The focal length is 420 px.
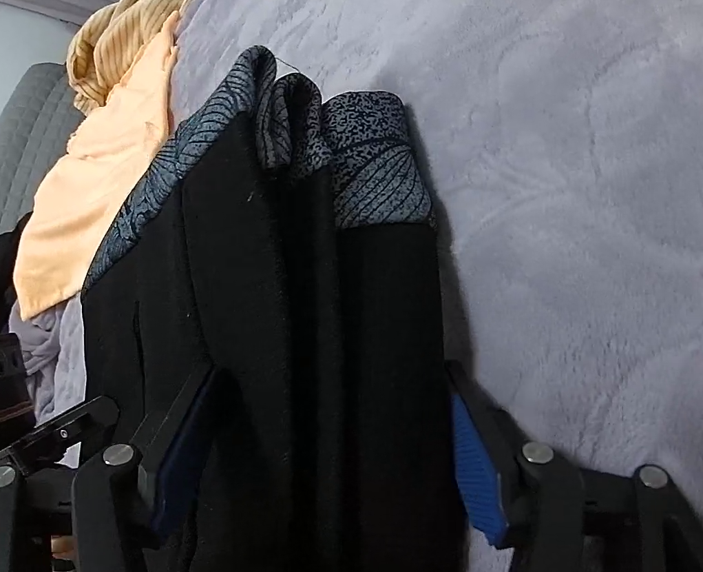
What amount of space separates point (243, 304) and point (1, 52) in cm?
249.5

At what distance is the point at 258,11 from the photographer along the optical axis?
12.29 inches

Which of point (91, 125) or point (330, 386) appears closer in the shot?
point (330, 386)

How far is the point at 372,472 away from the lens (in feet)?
0.31

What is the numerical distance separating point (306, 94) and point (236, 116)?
2.5 cm

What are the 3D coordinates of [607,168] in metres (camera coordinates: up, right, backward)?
(0.027, 0.062, -0.085)

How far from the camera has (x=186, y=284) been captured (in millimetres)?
133

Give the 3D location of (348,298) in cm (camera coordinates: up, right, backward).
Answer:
(-0.3, -0.1, -11.1)

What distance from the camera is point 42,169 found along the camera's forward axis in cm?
132.5

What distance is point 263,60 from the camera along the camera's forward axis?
0.424ft

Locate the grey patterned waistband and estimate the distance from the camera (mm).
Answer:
(372, 167), 124 mm

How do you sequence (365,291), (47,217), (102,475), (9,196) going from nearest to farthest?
(102,475) < (365,291) < (47,217) < (9,196)

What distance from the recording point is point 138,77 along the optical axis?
0.69 m

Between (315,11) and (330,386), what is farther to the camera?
(315,11)

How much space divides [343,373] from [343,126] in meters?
0.08

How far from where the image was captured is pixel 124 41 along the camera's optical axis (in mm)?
784

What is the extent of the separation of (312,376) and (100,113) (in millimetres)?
946

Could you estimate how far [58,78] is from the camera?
146.0cm
